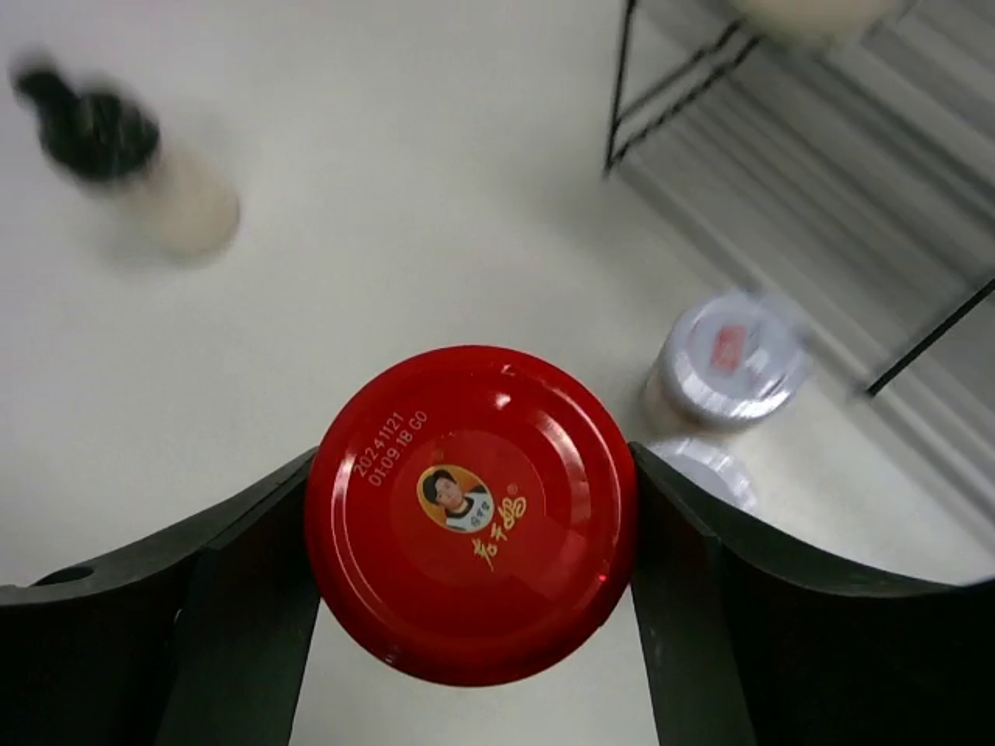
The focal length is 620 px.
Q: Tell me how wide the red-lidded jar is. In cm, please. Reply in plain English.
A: 6.0 cm, roughly.
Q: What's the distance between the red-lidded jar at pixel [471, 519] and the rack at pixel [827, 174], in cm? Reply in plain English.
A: They're about 39.4 cm apart.
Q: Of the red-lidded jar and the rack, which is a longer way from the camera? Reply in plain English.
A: The rack is farther.
